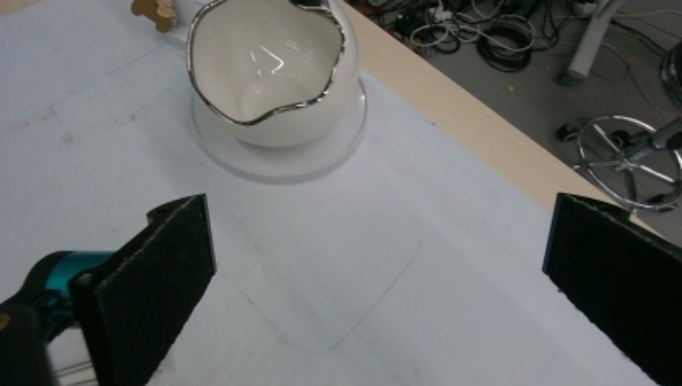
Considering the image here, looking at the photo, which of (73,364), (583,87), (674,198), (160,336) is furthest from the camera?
(583,87)

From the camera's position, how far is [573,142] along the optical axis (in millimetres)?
1202

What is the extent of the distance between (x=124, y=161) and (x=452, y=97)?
1.121ft

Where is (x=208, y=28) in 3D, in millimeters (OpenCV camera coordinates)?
(-105, -130, 275)

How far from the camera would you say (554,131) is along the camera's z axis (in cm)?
121.9

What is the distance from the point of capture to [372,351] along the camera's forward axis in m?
0.260

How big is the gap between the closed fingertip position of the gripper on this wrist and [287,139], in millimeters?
168

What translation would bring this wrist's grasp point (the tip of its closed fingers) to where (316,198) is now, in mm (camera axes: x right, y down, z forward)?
(-31, -1, 196)

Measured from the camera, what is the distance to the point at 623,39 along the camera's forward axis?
147.8 centimetres

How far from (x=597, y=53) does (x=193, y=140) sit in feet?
5.583

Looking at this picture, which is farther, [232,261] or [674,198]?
[674,198]

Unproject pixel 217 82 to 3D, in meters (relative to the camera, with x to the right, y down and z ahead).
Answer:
(-0.104, -0.093, 0.296)

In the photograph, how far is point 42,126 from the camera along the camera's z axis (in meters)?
0.312

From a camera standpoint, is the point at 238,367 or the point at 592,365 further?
the point at 592,365

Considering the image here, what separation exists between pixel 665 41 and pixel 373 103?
6.099 ft

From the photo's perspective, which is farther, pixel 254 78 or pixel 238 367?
pixel 254 78

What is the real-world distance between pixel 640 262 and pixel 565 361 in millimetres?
262

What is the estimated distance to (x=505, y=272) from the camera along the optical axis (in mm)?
297

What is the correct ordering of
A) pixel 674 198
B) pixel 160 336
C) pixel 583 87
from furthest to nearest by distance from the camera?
pixel 583 87 → pixel 674 198 → pixel 160 336

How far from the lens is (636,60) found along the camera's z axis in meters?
1.426

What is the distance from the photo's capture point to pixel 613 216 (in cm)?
7.5

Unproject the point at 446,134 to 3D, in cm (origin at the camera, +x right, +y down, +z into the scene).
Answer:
(10.7, -5.9, 35.4)

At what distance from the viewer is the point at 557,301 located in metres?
0.291

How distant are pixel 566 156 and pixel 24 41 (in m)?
1.362

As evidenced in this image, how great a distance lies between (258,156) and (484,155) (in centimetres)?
23.2

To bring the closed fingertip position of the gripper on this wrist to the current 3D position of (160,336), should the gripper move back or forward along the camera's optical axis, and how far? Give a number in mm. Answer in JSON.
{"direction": "back", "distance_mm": 43}

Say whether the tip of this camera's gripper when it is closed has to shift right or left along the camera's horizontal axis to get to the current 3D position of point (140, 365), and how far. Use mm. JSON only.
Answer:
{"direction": "left", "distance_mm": 46}
